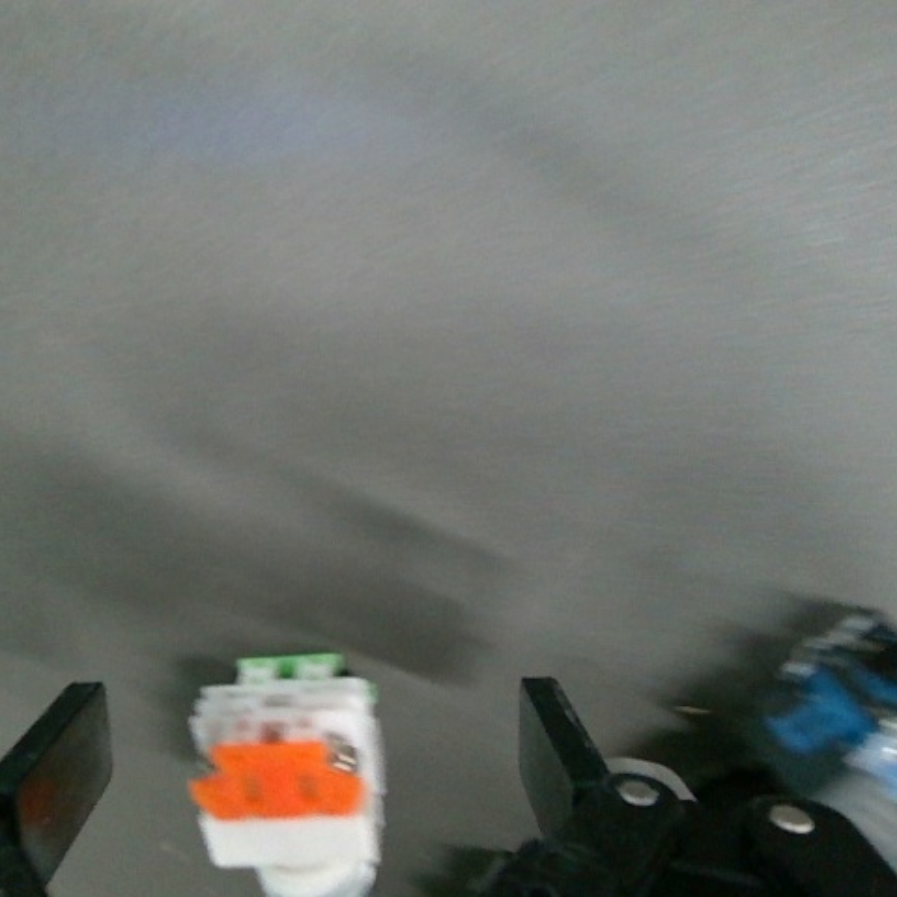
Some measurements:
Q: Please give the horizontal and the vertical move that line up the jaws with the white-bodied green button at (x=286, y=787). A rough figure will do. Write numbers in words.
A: Five millimetres left / four millimetres down
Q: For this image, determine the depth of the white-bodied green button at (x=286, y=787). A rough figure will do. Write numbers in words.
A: One hundred forty-seven millimetres
